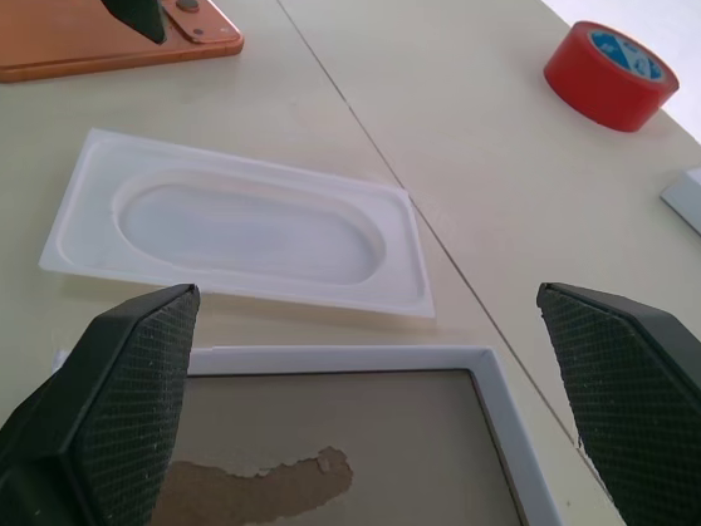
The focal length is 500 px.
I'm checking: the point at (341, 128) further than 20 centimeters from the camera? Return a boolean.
True
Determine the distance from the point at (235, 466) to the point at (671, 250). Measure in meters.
0.358
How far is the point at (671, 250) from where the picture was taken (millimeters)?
379
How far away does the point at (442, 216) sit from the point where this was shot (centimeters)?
31.2
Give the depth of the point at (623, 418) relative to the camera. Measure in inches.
2.9
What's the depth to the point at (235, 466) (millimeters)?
172
